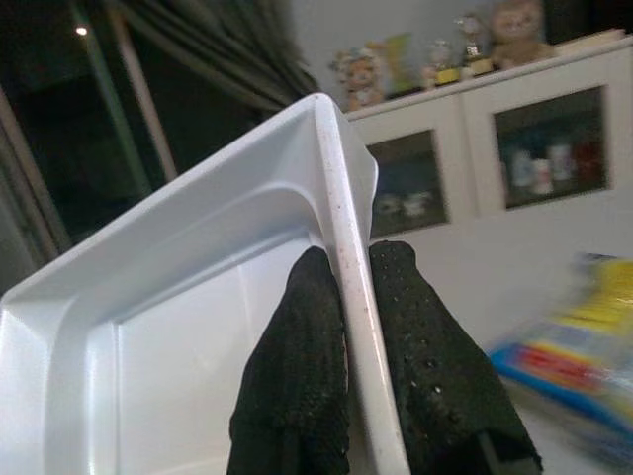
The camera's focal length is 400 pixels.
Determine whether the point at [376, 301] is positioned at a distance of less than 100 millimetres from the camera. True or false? True
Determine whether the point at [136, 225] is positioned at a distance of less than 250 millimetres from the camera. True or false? True
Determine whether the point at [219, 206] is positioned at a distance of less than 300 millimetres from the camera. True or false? True
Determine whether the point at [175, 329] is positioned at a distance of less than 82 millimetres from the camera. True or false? False
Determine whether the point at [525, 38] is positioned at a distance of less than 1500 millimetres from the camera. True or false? True
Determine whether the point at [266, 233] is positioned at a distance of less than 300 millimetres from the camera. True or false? True
